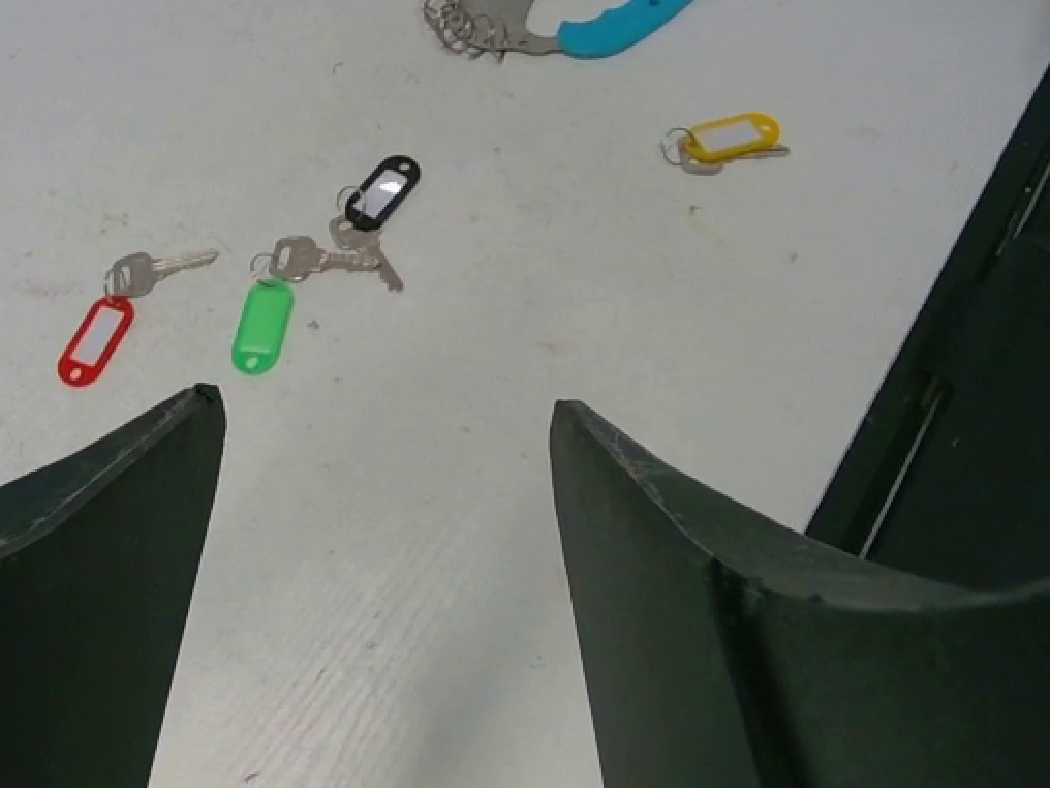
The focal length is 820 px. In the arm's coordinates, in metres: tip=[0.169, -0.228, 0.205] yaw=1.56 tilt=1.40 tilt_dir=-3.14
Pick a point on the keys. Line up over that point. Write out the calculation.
Keys: at (261, 323)
Where the gripper would land: (439, 606)
Offset right in the picture ≈ -0.082 m
Offset up in the picture ≈ 0.125 m
Picture right, in the arm's axes = (cos(yaw), sin(yaw)) = (cos(1.56), sin(1.56)) = (0.011, 1.000)
Picture up, in the arm's axes = (-sin(yaw), cos(yaw)) = (-1.000, 0.011)
Move = offset right · picture right + offset up · picture up = -0.082 · (0.011, 1.000) + 0.125 · (-1.000, 0.011) = (-0.126, -0.081) m
Target = tip + move = (0.169, -0.228) + (-0.126, -0.081) = (0.043, -0.309) m
Length of the move = √((-0.126)² + (-0.081)²) = 0.150 m
Lined up to begin with (within 0.02 m)? 0.150 ≥ 0.02, so no
